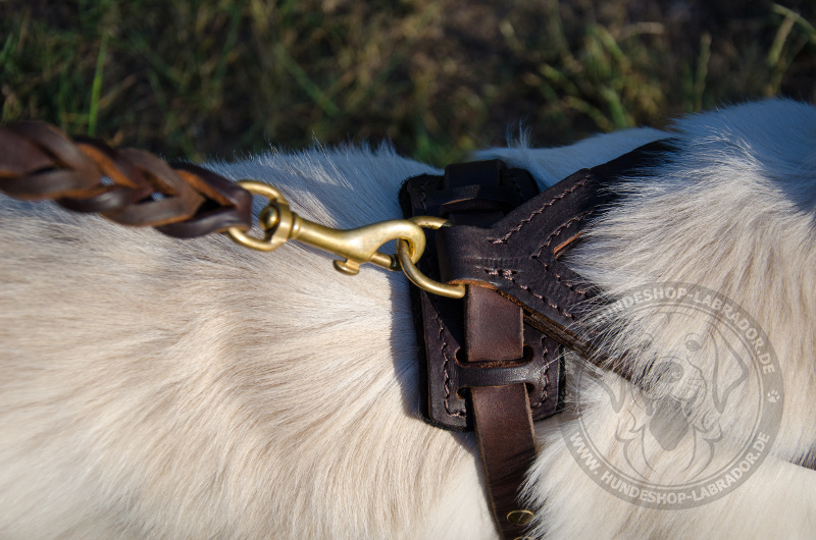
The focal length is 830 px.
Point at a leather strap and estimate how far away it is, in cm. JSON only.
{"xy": [505, 449], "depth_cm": 42.1}
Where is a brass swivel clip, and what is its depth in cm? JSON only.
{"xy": [345, 239], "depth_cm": 38.5}
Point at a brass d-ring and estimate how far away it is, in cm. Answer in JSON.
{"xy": [415, 270], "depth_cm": 40.1}
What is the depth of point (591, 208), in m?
0.431
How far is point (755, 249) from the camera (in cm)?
41.1
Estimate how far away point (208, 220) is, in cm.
35.8
